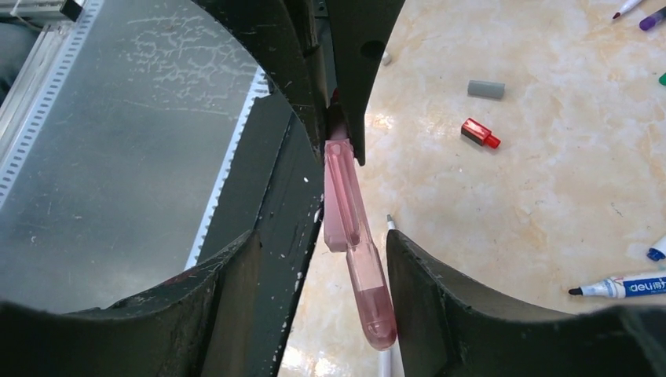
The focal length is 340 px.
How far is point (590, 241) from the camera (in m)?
0.254
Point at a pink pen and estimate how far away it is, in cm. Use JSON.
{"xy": [348, 237], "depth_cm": 13.3}
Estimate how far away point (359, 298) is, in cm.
12.7
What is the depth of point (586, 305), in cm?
24.4
